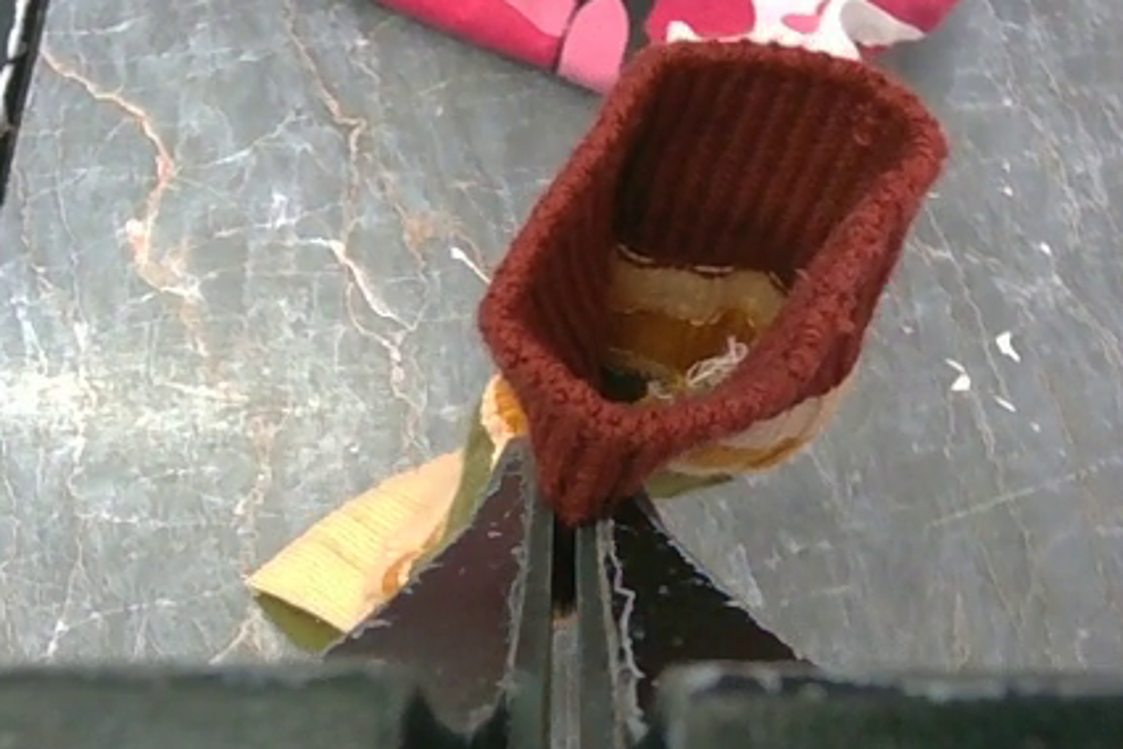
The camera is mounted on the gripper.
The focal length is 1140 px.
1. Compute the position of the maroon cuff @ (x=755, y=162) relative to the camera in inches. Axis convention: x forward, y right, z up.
(5.2, 0.8, 0.8)
